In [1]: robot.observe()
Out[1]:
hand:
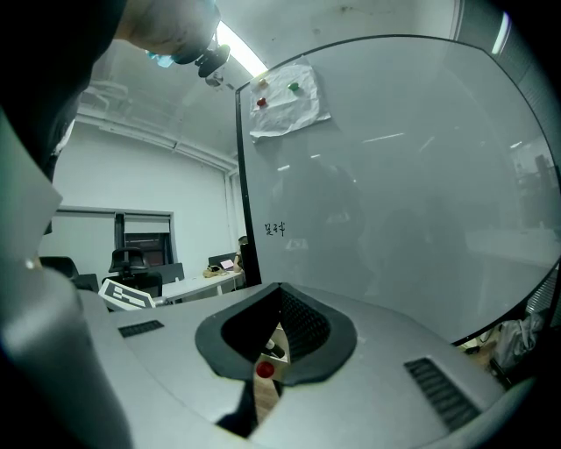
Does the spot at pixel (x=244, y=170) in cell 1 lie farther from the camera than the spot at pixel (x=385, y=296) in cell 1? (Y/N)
Y
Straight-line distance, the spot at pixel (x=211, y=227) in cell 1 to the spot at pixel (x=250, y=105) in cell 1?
2239 millimeters
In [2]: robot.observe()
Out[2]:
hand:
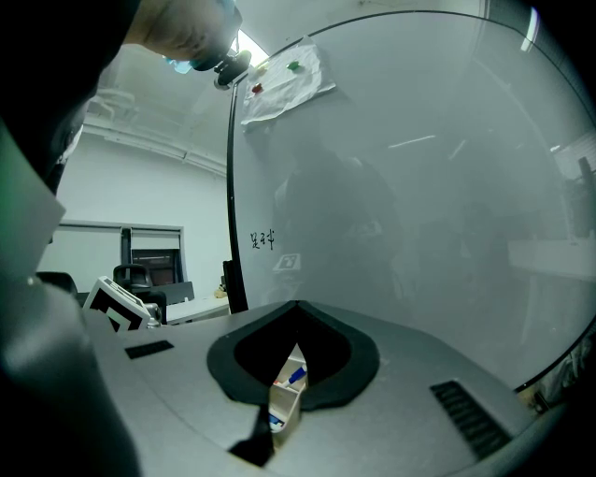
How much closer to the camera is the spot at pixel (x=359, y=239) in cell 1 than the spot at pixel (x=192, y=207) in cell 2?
1650 millimeters
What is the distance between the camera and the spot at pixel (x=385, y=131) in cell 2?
124 millimeters
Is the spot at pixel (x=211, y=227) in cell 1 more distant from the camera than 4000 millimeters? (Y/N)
N
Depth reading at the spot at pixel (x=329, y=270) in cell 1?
230 millimeters
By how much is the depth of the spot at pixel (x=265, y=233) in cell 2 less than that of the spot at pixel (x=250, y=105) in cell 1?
125 millimeters
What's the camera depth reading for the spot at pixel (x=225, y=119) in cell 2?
1745 millimeters
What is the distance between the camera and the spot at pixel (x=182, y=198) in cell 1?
1872 millimeters
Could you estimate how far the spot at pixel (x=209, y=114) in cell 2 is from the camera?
1554 millimeters
